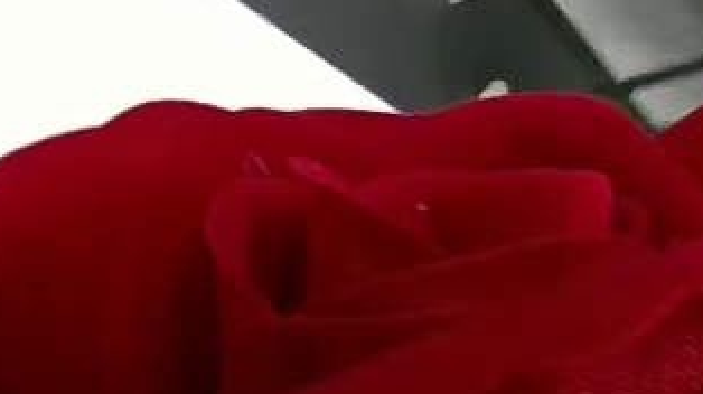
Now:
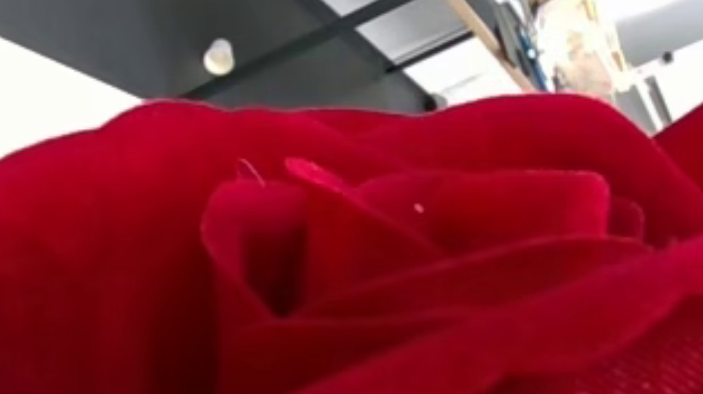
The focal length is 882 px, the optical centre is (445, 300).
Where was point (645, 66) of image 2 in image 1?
out of view
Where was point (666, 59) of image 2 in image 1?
out of view
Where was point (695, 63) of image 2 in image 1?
out of view
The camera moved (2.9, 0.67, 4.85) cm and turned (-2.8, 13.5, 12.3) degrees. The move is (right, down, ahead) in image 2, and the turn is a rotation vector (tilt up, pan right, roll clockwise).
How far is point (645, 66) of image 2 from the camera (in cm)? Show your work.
Same point in image 1: out of view, so can't triangulate
Depth ≈ 367.5 cm
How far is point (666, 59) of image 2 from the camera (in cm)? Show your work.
Same point in image 1: out of view, so can't triangulate
Depth ≈ 364.2 cm
